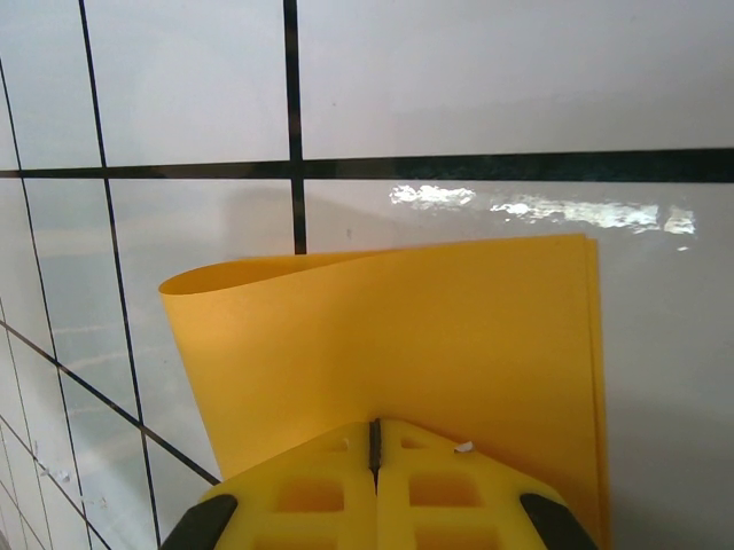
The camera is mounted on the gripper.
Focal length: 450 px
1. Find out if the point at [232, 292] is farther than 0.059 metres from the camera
Yes
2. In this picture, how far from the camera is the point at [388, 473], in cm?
6.9 centimetres
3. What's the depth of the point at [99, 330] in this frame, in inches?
7.5 inches
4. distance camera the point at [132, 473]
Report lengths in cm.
19.9 centimetres
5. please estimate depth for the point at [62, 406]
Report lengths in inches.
10.0 inches
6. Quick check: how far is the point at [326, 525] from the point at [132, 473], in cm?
18.1 centimetres
